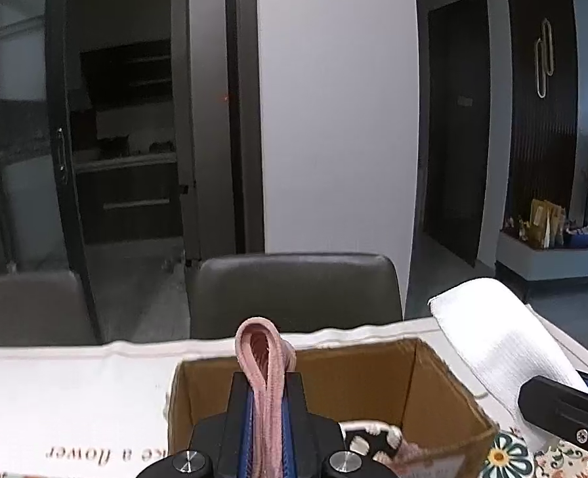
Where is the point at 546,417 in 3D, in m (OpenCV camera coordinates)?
(0.093, 0.061, 0.114)

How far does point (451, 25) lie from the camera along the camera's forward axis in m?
2.819

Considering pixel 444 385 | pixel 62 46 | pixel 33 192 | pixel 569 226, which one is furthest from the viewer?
pixel 569 226

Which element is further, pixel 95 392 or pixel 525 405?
pixel 95 392

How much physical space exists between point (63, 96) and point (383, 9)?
121.3 cm

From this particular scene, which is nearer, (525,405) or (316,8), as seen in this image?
(525,405)

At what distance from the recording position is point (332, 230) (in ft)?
4.940

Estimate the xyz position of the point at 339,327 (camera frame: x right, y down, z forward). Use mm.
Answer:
(82, 156, 700)

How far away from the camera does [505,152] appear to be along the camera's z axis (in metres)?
2.407

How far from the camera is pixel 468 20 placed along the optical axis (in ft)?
8.455

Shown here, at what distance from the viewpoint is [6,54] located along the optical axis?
3.854ft

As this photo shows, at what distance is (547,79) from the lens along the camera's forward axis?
2.176 meters

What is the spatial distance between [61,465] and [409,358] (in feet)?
1.354

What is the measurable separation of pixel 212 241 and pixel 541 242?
1965mm

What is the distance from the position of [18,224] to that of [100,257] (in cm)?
169.9

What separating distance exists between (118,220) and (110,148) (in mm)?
709

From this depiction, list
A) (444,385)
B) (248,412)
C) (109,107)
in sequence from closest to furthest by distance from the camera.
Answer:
(248,412) < (444,385) < (109,107)

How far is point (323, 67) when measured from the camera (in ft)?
4.337

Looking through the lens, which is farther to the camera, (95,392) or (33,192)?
(33,192)

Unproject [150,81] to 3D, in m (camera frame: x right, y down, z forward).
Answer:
(-1.206, -1.394, 3.155)

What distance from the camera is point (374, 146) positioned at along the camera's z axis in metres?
1.432

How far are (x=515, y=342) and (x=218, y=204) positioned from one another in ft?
4.906

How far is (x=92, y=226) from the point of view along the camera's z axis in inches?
125.51
